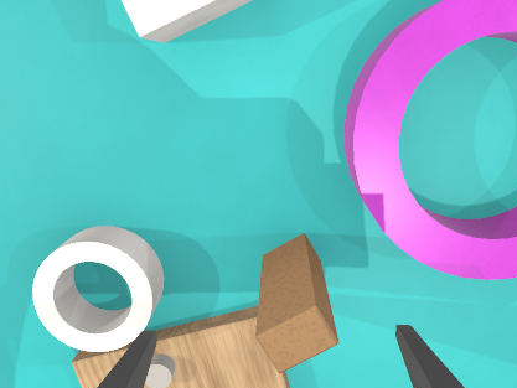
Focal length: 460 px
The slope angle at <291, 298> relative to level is 90°.
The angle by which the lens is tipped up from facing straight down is 15°.
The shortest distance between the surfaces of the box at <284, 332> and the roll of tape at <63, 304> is 45 millimetres.
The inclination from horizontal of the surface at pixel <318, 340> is 0°.
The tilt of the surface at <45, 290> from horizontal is 0°.
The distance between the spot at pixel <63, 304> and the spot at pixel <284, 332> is 107 millimetres.
